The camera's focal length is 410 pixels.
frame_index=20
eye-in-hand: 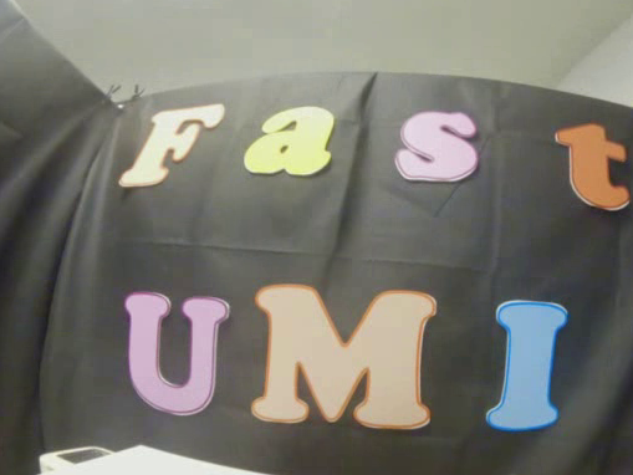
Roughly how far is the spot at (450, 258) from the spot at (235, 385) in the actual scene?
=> 56.3 cm
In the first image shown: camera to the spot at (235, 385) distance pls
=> 79.4 cm
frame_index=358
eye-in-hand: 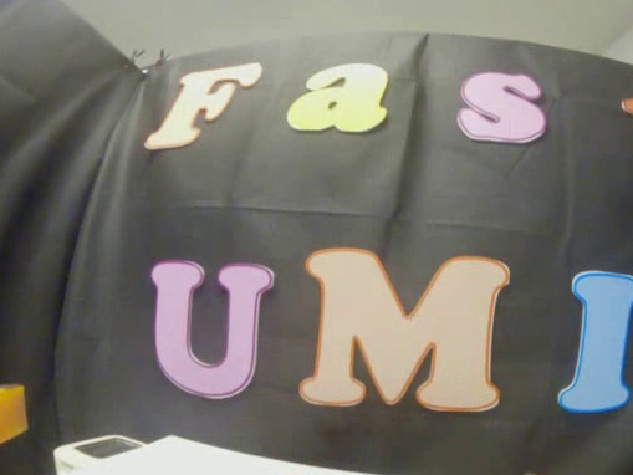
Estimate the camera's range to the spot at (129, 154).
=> 99.7 cm
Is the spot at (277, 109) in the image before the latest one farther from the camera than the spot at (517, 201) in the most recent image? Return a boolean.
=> true
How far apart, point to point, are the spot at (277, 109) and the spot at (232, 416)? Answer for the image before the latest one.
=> 89.4 cm
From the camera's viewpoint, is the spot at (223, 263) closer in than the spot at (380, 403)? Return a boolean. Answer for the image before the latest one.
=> false
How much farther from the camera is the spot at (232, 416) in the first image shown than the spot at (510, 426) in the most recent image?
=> 17.4 cm
